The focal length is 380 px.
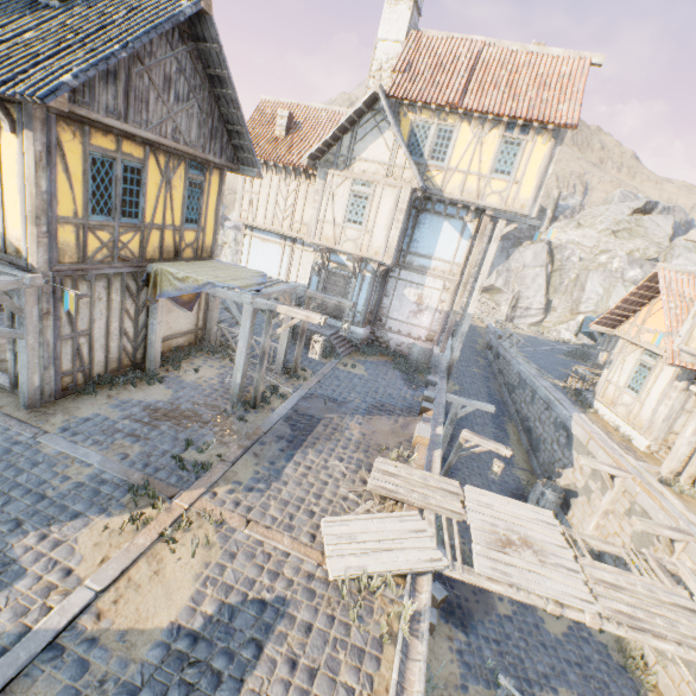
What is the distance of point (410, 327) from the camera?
56.7ft

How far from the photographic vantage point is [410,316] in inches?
676

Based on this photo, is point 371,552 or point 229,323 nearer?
point 371,552

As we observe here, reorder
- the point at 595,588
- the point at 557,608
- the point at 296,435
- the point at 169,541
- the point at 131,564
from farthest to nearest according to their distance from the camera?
the point at 296,435 → the point at 595,588 → the point at 557,608 → the point at 169,541 → the point at 131,564

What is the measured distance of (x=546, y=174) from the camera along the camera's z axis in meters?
14.1

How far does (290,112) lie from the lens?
18.6 meters

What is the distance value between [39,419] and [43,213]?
4.13m

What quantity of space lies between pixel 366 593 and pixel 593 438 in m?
11.7

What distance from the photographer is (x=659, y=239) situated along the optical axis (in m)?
42.9

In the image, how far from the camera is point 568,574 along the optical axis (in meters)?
6.90

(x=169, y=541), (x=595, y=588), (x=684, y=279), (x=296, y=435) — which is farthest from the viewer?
(x=684, y=279)

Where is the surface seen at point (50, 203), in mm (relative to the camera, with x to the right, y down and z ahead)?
(-5607, -2718, 7076)

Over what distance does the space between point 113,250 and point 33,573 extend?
6604 millimetres

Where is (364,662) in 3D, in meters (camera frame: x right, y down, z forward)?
(0.20, 4.09, 4.91)

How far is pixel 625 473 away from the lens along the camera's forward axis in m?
11.7

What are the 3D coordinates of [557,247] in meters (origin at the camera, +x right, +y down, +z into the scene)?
(26.07, -12.52, 48.06)

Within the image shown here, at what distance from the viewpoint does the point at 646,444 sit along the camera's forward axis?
45.4 ft

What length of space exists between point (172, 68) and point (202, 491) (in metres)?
9.16

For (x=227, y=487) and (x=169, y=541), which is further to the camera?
(x=227, y=487)

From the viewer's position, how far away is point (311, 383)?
41.0 ft

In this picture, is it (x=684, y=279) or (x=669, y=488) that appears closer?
(x=669, y=488)

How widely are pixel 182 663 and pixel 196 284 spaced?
24.9 ft

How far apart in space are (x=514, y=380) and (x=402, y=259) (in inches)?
406
